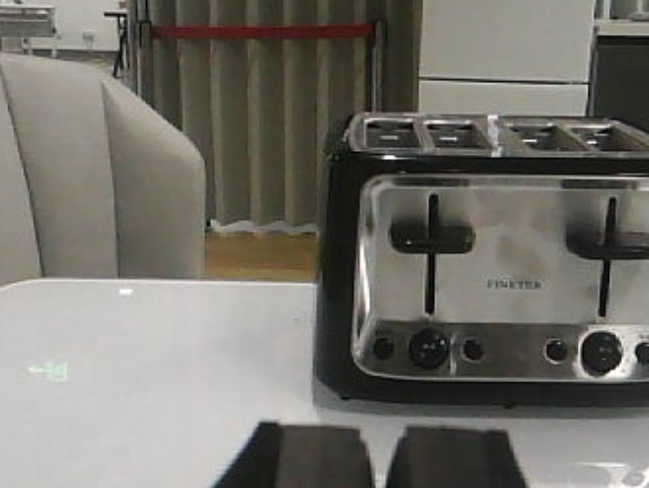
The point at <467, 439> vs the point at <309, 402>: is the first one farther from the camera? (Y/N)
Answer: N.
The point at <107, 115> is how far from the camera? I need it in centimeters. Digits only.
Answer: 164.2
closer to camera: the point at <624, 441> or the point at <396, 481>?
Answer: point at <396, 481>
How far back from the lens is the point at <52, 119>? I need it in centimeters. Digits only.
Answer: 159.7
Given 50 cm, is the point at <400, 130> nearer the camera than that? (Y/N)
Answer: N.
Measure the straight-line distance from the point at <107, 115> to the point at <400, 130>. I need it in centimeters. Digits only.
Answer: 100.0
